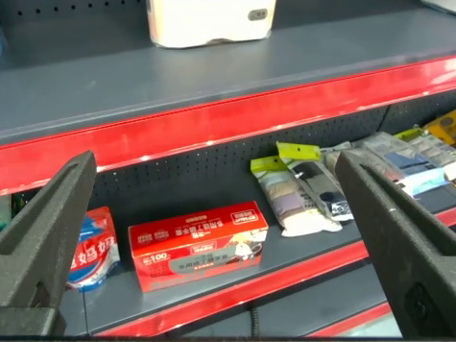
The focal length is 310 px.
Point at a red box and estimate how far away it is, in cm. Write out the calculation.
Position in the image: (197, 244)
Edge pixels: (133, 260), (267, 226)
Size in the image = √((267 - 133)² + (260 - 226)²) = 138 px
True size ≈ 23.1 cm
Depth = focal length × true size / size in the image = 310 × 23.1 / 138 = 51.9 cm
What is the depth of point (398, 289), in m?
0.092
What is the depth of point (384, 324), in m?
1.029
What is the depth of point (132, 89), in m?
0.299
